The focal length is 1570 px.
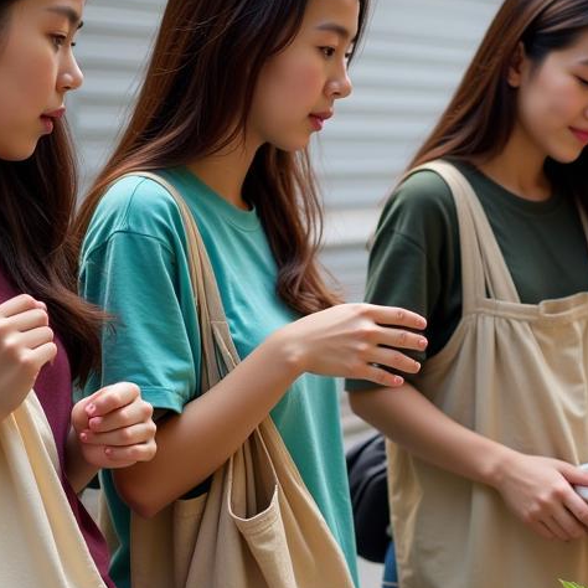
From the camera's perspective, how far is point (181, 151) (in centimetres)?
254

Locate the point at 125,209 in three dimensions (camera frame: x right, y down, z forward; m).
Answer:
(-0.25, -0.13, 2.39)

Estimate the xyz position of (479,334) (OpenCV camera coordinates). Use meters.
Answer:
(0.35, 0.08, 2.94)

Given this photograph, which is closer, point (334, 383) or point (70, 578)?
point (70, 578)

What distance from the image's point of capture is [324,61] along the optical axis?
2.55m

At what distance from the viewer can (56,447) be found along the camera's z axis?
2.14 meters

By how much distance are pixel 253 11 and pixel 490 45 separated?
765 mm

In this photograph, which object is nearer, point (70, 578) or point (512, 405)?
point (70, 578)

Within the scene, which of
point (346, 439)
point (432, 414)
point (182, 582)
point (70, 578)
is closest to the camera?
point (70, 578)

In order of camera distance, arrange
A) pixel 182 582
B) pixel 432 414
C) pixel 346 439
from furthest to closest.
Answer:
1. pixel 346 439
2. pixel 432 414
3. pixel 182 582

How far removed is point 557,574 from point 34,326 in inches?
54.0

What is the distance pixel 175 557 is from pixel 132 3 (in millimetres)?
5128

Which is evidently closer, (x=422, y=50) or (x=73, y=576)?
(x=73, y=576)

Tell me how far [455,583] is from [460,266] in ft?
1.97

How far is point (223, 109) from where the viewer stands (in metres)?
2.54

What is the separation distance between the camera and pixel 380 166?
30.6 ft

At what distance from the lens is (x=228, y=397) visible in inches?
90.0

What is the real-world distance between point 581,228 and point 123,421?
1362 millimetres

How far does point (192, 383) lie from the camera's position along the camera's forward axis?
2.36 metres

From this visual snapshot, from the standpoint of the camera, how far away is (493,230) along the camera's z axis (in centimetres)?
300

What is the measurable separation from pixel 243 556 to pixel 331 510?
0.25 m

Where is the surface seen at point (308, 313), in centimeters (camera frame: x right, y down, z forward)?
(2, 3, 266)

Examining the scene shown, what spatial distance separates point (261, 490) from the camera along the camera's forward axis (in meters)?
2.41
